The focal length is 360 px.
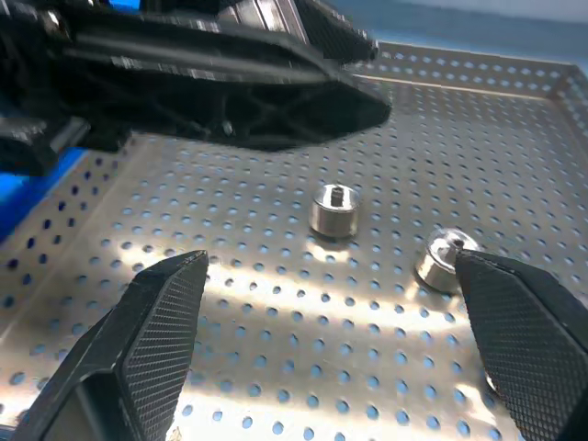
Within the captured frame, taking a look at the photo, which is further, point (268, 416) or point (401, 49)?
point (401, 49)

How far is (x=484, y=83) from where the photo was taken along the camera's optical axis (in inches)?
16.63

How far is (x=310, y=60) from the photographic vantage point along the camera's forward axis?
0.269ft

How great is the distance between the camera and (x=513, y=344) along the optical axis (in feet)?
0.25

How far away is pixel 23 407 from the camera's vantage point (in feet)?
0.59

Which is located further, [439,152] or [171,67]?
[439,152]

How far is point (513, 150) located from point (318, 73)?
0.34m

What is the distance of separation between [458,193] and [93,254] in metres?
0.28

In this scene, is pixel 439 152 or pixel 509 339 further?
pixel 439 152

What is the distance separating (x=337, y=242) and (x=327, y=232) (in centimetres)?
1.2

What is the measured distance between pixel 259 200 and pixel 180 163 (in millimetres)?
82

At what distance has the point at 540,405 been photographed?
0.220 ft

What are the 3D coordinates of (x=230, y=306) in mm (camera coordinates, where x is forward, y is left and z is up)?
(223, 36, -54)

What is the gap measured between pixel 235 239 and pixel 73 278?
10.7 cm

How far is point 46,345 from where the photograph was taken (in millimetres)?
201

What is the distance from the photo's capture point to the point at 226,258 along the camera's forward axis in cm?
24.6

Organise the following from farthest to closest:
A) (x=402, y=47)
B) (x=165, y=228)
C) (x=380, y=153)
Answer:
1. (x=402, y=47)
2. (x=380, y=153)
3. (x=165, y=228)

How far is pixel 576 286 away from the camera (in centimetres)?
24.2

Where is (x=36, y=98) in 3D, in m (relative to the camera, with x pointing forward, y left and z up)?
(0.086, 0.060, 0.029)

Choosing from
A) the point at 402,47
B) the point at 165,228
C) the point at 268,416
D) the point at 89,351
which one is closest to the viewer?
the point at 89,351

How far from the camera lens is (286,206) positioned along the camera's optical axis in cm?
28.2

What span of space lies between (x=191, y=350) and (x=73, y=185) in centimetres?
20.5

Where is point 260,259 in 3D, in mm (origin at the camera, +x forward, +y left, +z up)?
(247, 19, -28)
